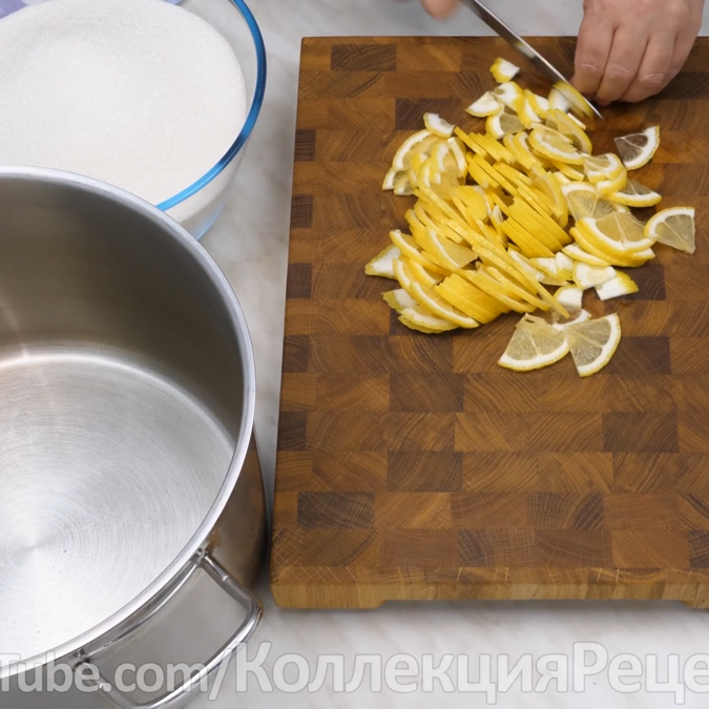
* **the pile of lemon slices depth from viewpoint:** 1.000 metres.
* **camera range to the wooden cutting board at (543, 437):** 0.941 metres.
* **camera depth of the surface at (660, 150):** 1.043 metres.
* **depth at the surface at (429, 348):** 0.973 metres.
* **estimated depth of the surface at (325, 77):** 1.066 metres.
